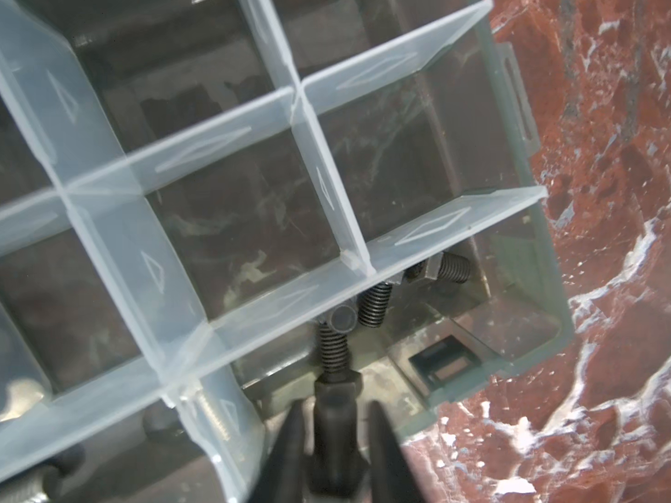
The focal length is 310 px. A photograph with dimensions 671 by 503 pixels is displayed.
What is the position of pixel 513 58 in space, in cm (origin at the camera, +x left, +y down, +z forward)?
(-7.2, -7.3, 12.2)

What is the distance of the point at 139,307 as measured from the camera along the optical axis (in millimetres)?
100

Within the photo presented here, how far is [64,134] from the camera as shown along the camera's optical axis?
0.099 metres

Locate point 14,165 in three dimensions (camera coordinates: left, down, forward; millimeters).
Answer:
(135, -34, 132)

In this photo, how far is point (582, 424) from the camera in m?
0.203

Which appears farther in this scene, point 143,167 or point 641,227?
point 641,227

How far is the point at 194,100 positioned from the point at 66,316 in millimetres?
108

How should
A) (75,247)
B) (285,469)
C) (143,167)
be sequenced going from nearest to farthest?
(285,469)
(143,167)
(75,247)

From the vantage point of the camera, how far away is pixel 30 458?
9.5 cm

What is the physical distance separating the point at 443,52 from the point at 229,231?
123 mm

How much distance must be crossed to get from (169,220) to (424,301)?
0.440ft

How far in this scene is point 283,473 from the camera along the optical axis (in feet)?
0.223

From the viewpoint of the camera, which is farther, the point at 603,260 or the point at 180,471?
the point at 603,260

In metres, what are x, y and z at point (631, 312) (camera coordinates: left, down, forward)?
(-0.192, 0.037, 0.198)

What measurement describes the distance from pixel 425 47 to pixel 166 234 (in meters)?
0.134

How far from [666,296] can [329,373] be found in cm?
23.0

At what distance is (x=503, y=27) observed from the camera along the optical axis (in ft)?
0.528

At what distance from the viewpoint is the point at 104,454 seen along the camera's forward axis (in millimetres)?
153

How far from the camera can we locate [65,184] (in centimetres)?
8.9

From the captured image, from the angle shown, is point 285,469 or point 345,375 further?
point 345,375

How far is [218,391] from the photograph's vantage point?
0.423ft

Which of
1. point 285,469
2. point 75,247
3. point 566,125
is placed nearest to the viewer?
point 285,469

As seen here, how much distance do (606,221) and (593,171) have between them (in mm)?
30
